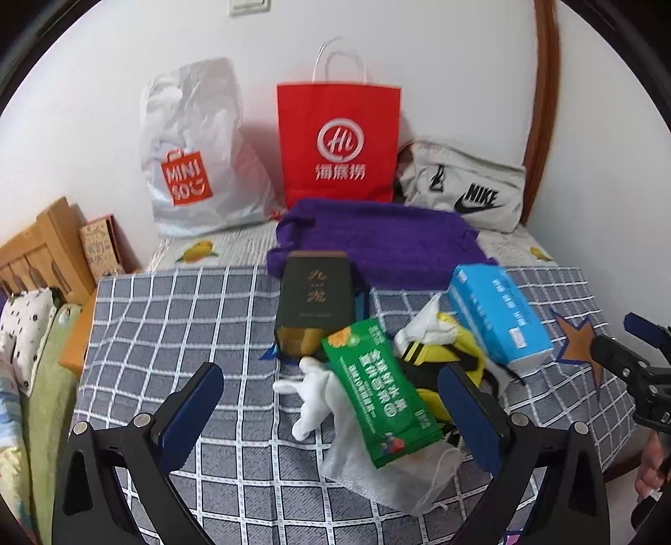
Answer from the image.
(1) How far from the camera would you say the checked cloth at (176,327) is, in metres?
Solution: The checked cloth at (176,327) sits about 0.298 metres away.
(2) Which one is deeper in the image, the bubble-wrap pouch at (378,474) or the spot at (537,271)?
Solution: It would be the spot at (537,271).
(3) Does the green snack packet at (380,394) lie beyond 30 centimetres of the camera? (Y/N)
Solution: N
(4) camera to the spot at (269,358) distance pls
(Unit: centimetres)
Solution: Somewhere near 27.8 centimetres.
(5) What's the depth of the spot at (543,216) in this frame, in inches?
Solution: The spot at (543,216) sits about 22.9 inches away.
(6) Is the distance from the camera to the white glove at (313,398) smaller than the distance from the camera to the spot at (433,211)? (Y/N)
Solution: Y
